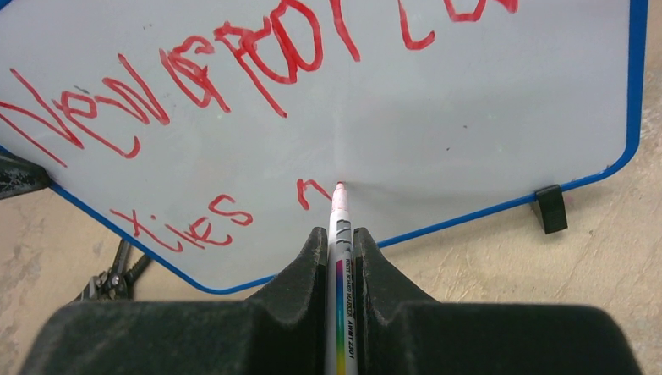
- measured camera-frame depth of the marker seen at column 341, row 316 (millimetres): 104
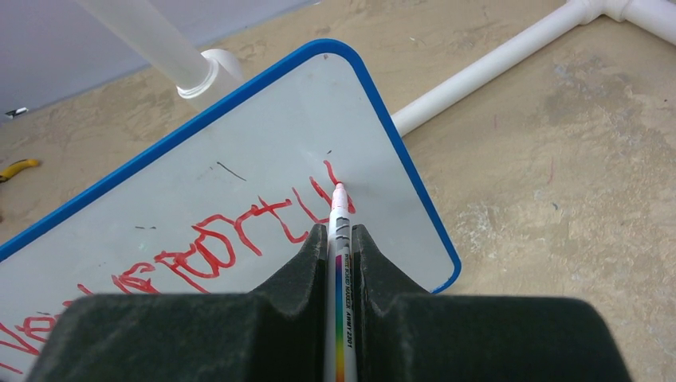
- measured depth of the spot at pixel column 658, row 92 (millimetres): 306
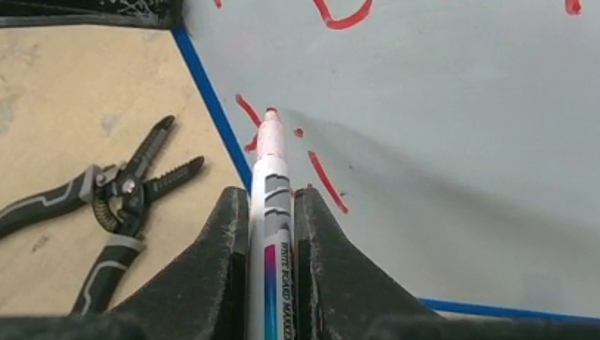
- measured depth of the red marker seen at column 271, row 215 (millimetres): 149
